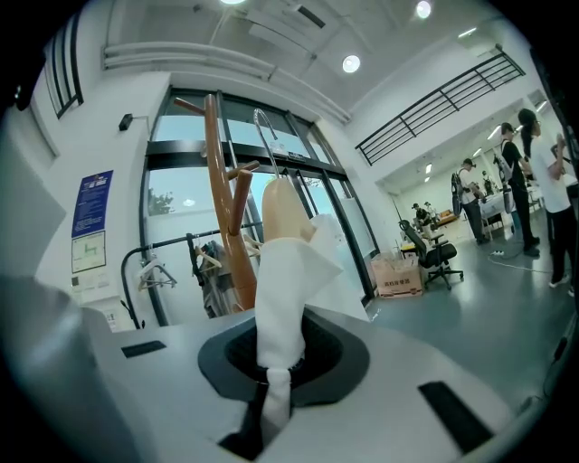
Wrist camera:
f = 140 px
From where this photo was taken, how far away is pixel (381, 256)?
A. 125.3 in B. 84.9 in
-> B
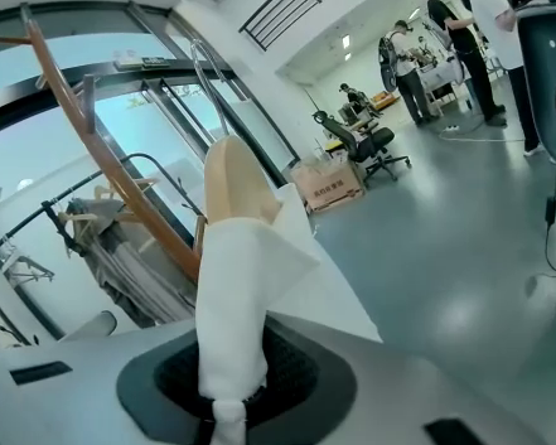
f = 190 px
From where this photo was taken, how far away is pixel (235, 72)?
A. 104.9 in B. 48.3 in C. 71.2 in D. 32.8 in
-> A
